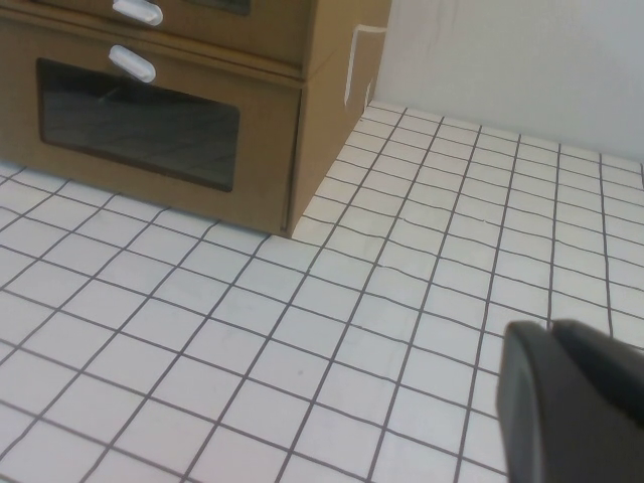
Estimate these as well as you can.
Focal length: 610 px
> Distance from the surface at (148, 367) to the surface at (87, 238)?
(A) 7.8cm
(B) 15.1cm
B
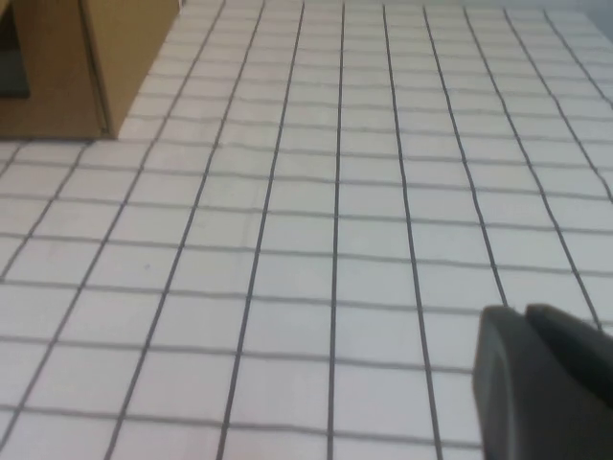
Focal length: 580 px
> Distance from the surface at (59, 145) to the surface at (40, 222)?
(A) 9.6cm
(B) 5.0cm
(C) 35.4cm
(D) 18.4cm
A
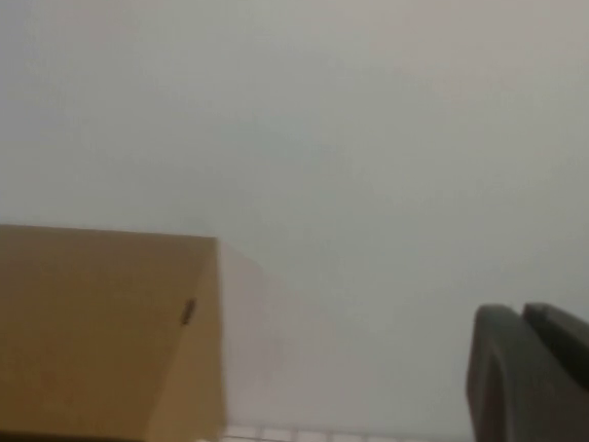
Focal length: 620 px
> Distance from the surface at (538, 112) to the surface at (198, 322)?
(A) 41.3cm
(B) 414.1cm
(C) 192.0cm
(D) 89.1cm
A
